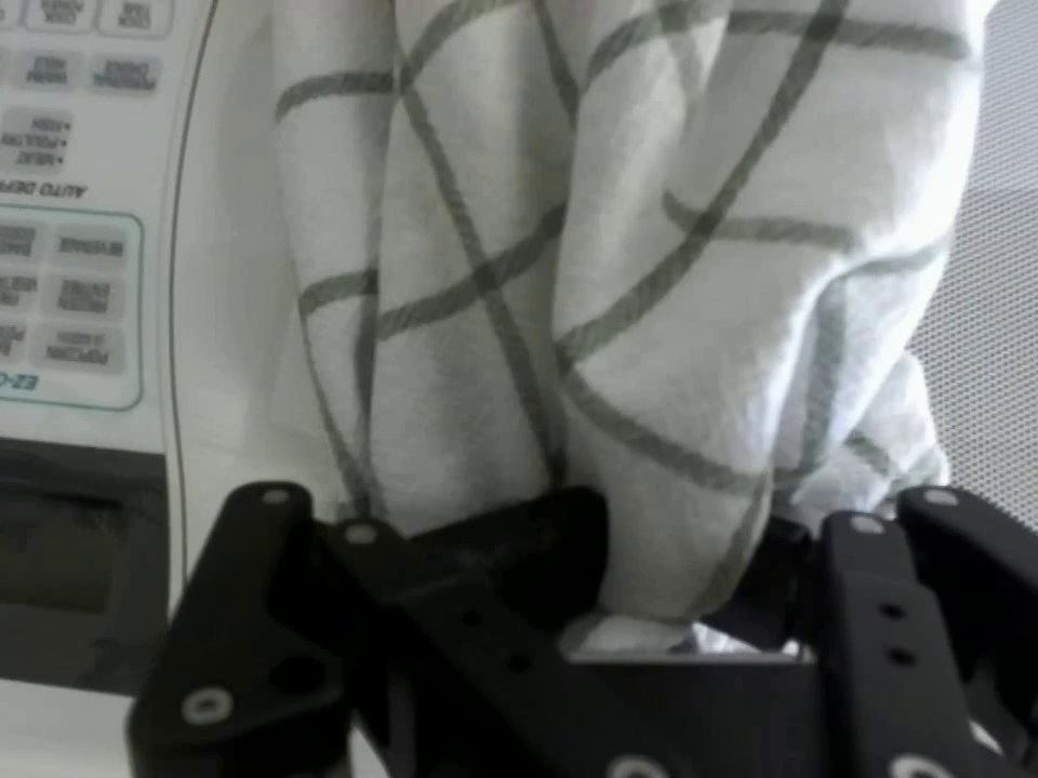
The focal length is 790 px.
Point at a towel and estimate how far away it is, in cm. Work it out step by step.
Pixel: (623, 190)
Endpoints: (303, 323), (917, 323)
Span in pixels = 917 - 303 = 614 px
True span ≈ 10.0 cm
Depth = focal length × true span / span in pixels = 790 × 10.0 / 614 = 12.9 cm
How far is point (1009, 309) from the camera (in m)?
0.20
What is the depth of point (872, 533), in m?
0.11
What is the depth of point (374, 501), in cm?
13.9
